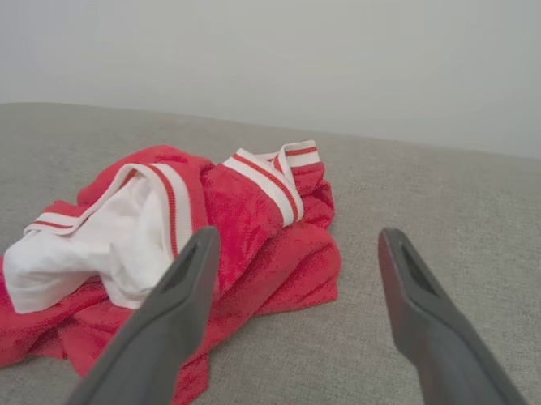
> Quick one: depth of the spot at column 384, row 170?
The spot at column 384, row 170 is at a depth of 35.2 cm.
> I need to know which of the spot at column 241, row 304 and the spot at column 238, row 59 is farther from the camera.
Between the spot at column 241, row 304 and the spot at column 238, row 59, the object deeper in the scene is the spot at column 238, row 59.
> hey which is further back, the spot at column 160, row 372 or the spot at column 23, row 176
In this photo, of the spot at column 160, row 372 and the spot at column 23, row 176, the more distant one is the spot at column 23, row 176.
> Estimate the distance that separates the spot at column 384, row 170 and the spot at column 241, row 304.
The 3D distance between the spot at column 384, row 170 and the spot at column 241, row 304 comes to 20.6 cm.
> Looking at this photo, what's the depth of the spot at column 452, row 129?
The camera sees the spot at column 452, row 129 at a depth of 56.3 cm.
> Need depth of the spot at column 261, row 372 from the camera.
Along the camera's viewing axis, the spot at column 261, row 372 is 20.7 cm out.
